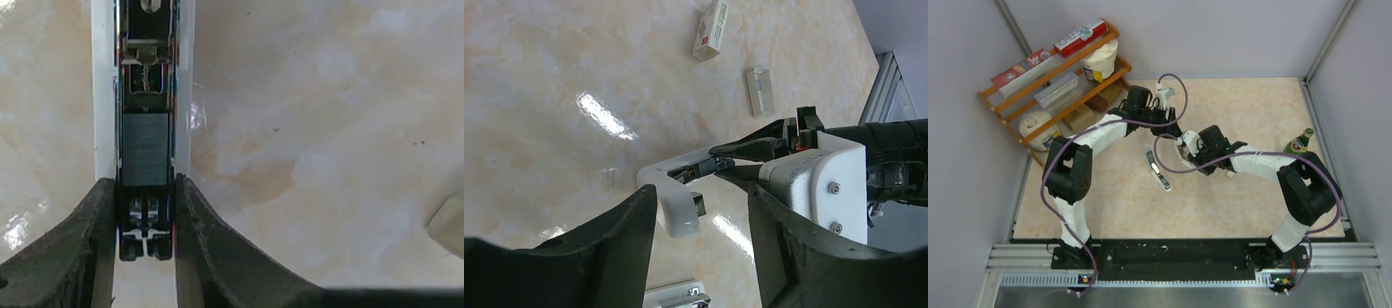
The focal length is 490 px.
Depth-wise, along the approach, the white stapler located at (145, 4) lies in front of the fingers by 0.5 inches.
